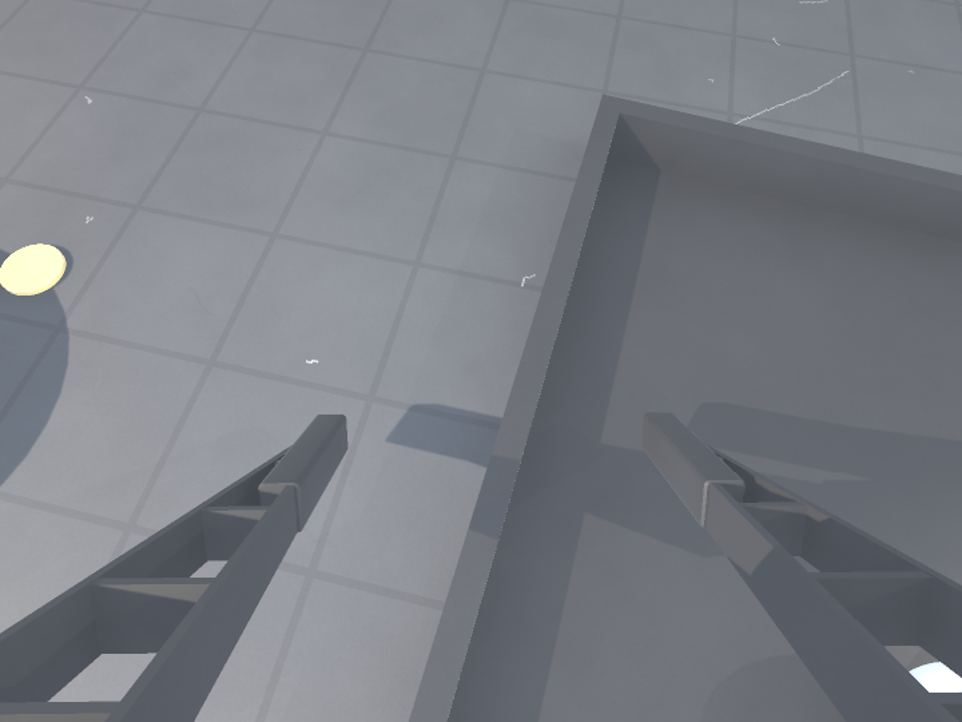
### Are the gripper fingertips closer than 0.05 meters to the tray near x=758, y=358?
No

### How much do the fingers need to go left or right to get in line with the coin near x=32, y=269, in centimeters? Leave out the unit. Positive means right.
-15.4

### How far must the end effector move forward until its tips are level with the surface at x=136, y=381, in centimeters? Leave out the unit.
2.6

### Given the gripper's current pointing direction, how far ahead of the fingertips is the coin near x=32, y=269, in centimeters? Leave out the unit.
5.0

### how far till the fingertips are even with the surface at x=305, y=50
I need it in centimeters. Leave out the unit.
13.0

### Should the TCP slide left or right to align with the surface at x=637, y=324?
right

